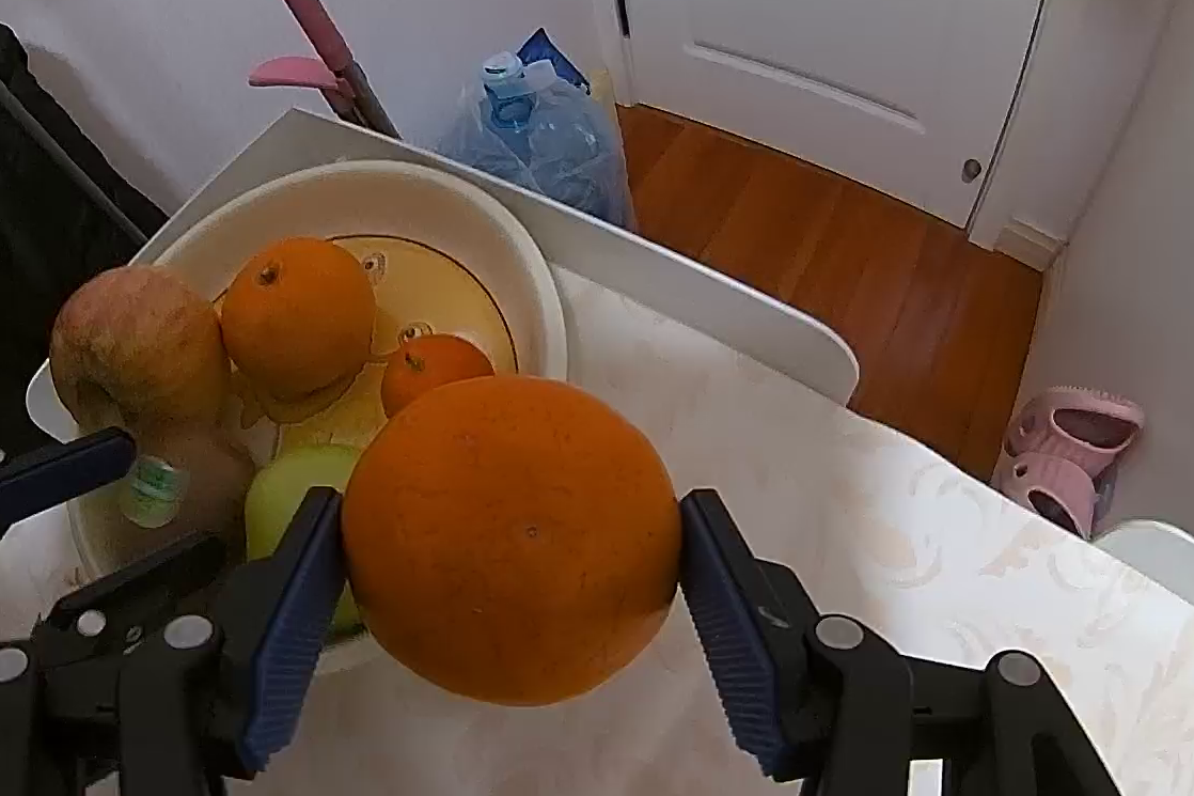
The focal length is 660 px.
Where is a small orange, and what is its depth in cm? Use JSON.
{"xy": [426, 362], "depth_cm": 19.5}
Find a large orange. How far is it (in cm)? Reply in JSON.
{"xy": [508, 521], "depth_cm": 9.8}
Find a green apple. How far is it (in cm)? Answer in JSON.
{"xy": [278, 487], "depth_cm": 16.2}
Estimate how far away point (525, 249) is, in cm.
21.1
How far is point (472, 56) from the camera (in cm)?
99.3
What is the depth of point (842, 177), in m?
1.130
